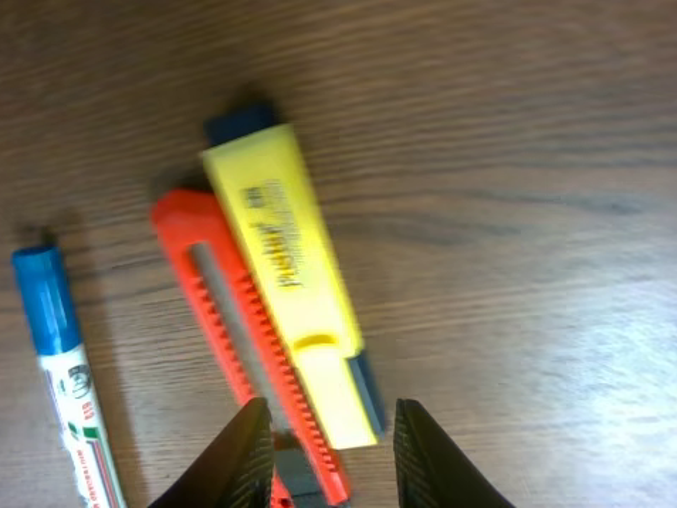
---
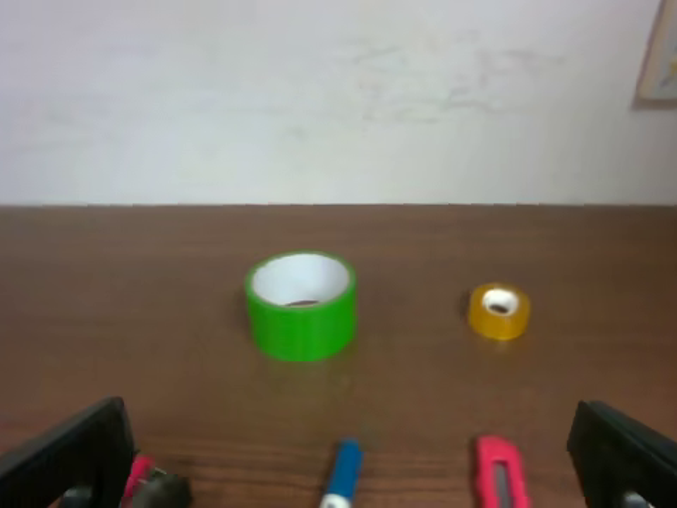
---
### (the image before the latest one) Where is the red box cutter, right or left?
left

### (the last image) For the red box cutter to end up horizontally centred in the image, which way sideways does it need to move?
left

